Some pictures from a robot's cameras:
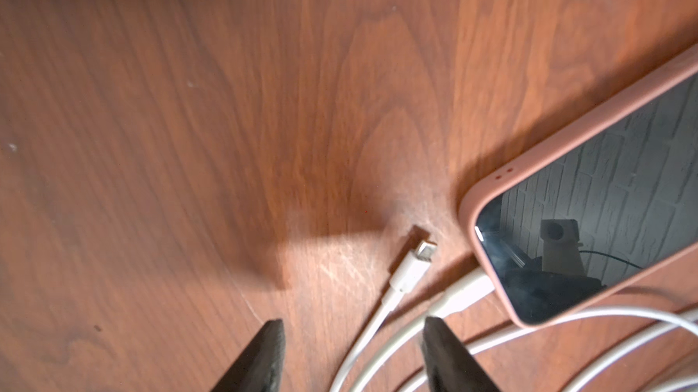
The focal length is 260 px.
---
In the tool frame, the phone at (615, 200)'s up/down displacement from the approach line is 0.03 m up.
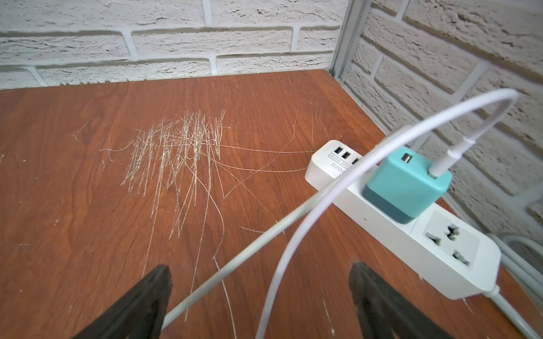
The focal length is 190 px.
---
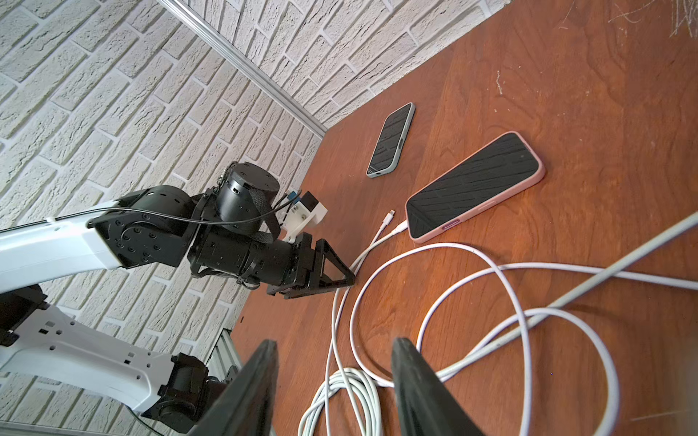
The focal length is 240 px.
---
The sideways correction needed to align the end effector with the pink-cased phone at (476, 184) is 0.16 m right.
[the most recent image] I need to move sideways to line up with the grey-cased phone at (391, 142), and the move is 0.10 m right.
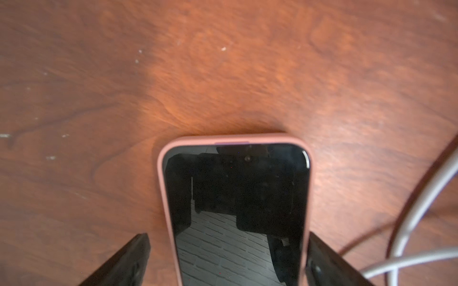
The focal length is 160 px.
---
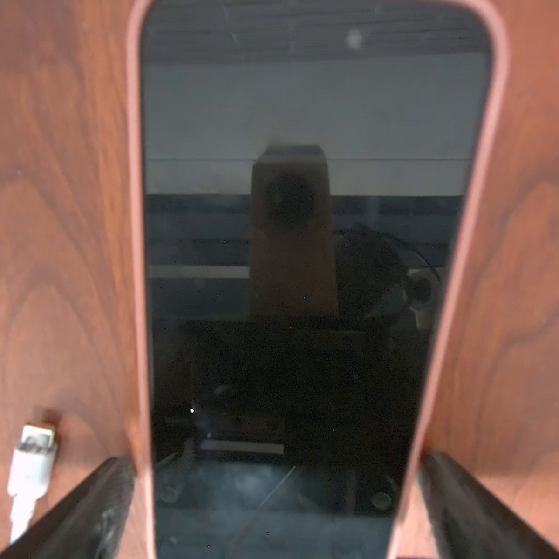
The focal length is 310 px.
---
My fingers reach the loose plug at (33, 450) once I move 0.08 m left, 0.00 m up and 0.00 m forward.
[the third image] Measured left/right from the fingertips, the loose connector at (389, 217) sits 0.08 m right.
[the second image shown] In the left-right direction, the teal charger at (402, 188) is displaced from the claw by 0.11 m right.
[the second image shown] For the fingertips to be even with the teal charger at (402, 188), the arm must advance 0.07 m.
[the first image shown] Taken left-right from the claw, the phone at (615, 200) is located 0.10 m right.
